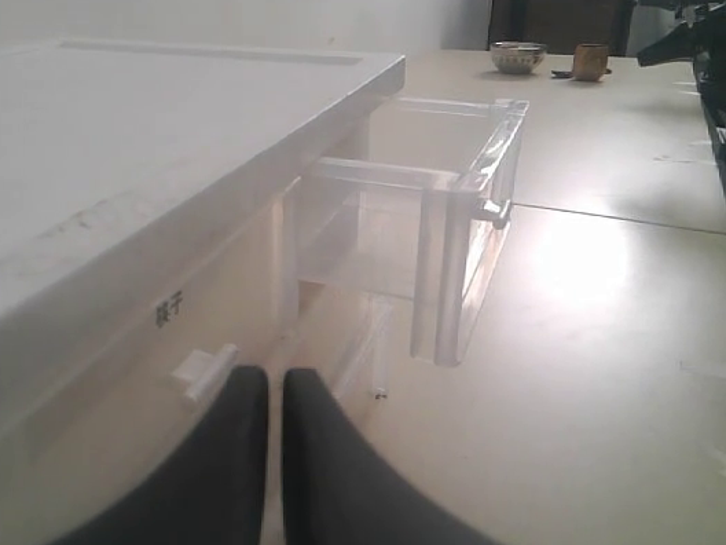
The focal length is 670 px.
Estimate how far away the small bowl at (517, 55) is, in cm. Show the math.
Real size ≈ 13.1 cm
Edges: (491, 58), (543, 58)
Size in the image = 543 - 491 = 52 px
Distance = focal length · real size / size in the image = 670 · 13.1 / 52 = 168.8 cm
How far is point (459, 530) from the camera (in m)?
0.067
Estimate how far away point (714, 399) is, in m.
0.485
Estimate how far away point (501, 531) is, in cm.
38.0
